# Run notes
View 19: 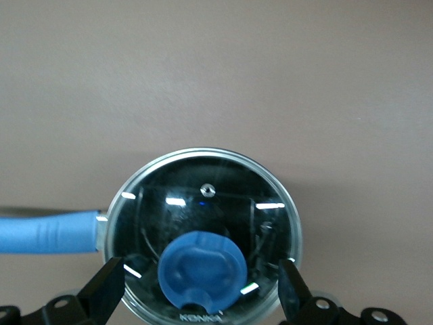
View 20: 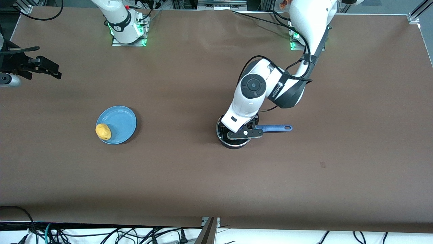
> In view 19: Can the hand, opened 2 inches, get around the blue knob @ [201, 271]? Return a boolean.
false
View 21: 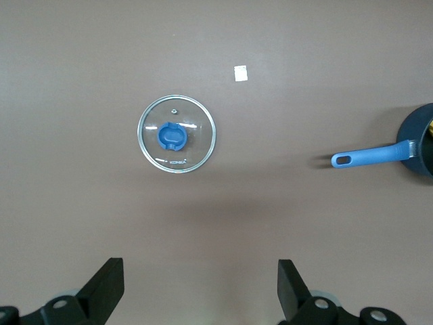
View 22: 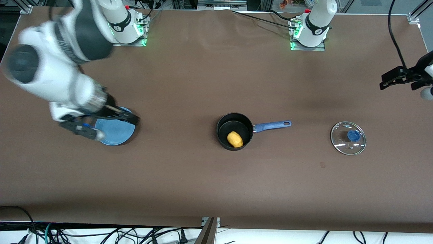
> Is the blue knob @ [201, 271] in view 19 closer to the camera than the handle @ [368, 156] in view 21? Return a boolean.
true
